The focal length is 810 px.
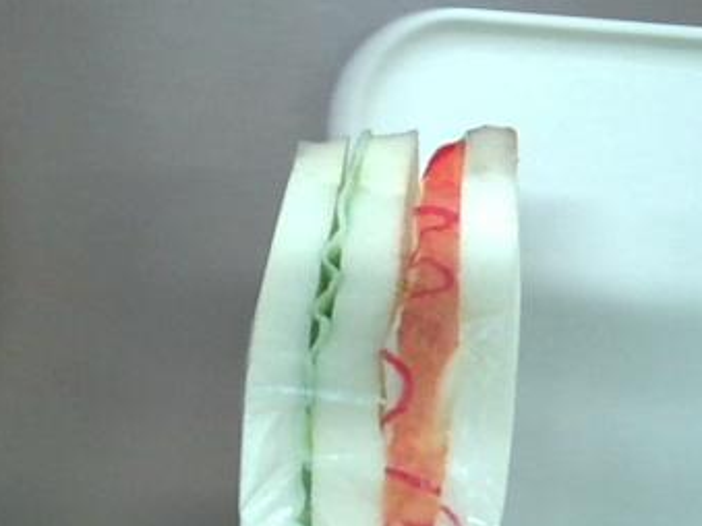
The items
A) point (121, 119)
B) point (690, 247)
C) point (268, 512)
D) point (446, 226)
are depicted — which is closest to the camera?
point (268, 512)

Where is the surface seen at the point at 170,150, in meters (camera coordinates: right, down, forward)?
(-0.056, -0.035, 0.267)

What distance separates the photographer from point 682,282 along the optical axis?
24.7 centimetres

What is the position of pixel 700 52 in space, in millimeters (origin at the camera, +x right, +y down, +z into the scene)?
(104, -62, 238)

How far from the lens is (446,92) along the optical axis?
250 mm

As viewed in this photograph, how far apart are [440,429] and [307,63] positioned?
16.1 cm

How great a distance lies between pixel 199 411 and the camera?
27.7cm

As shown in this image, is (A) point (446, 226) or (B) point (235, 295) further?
(B) point (235, 295)

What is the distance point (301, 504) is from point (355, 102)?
15.5 centimetres

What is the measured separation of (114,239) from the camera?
27.3 centimetres

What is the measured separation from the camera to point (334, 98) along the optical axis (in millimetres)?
257

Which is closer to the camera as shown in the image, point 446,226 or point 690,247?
point 446,226

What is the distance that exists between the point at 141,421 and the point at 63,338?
0.038 meters

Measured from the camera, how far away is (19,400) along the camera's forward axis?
11.24 inches

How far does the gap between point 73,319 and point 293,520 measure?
0.588ft

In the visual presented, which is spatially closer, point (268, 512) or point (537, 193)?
point (268, 512)

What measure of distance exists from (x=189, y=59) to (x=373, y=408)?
169 mm

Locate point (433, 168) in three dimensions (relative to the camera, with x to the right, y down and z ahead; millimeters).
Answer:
(17, -19, 165)

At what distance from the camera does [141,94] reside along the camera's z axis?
266 millimetres

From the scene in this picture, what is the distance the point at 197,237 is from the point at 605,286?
13.3cm

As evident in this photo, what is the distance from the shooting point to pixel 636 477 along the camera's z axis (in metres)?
0.257

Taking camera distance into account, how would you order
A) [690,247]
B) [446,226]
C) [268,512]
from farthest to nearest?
[690,247] → [446,226] → [268,512]

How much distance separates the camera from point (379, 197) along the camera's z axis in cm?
16.0
